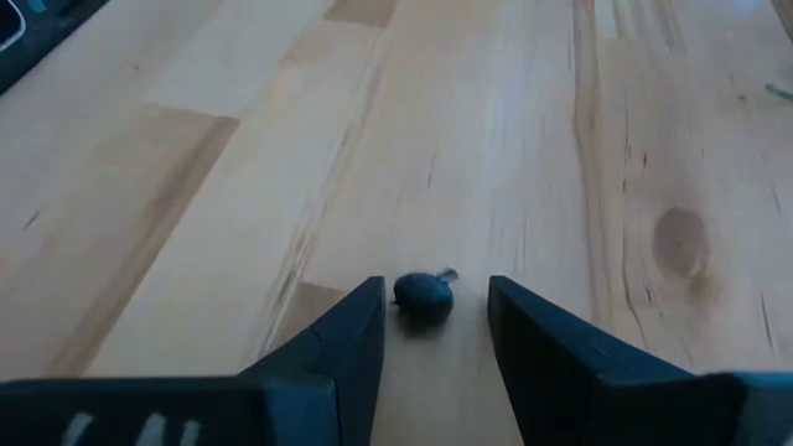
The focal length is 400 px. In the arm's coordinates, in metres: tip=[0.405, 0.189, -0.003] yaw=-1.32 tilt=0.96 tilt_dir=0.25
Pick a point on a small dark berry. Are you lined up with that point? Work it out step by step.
Small dark berry: pixel (424, 295)
Spot straight below the gripper: (443, 292)
Error right in the image: about -0.006 m
Error up in the image: about -0.004 m
Image right, in the arm's axes = (cos(yaw), sin(yaw)) = (cos(-1.32), sin(-1.32)) = (0.248, -0.969)
Image up, in the arm's axes = (-sin(yaw), cos(yaw)) = (0.969, 0.248)
Move = error right * image right + error up * image up = -0.006 * (0.248, -0.969) + (-0.004) * (0.969, 0.248) = (-0.005, 0.005) m
Goal = tip + move = (0.405, 0.189) + (-0.005, 0.005) = (0.400, 0.194) m
Length of the move = sqrt((-0.005)^2 + 0.005^2) = 0.007 m
Lined up (within 0.02 m)? 0.007 < 0.02, so yes
